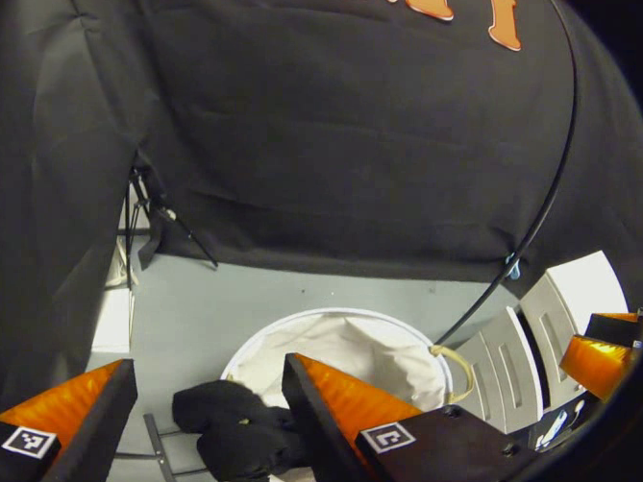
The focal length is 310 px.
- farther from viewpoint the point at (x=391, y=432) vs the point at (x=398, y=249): The point at (x=398, y=249)
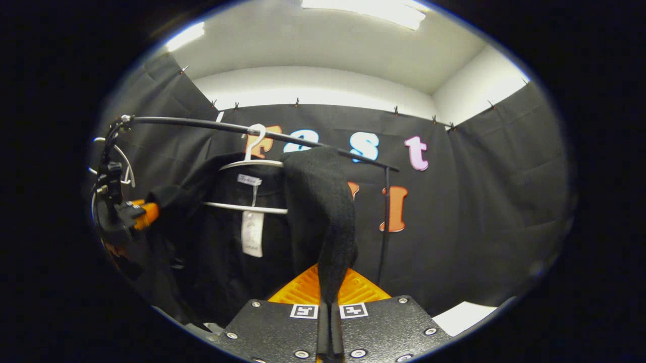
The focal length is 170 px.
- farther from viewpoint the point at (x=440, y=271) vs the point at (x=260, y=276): The point at (x=440, y=271)
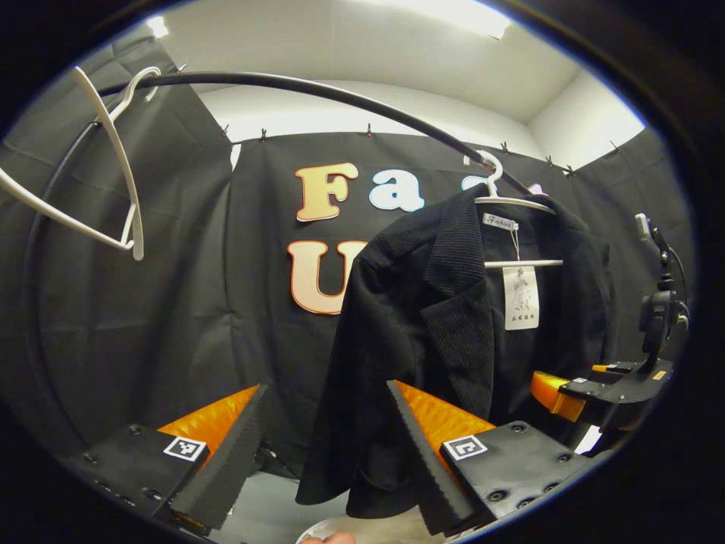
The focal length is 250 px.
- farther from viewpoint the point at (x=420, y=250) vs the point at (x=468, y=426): The point at (x=420, y=250)
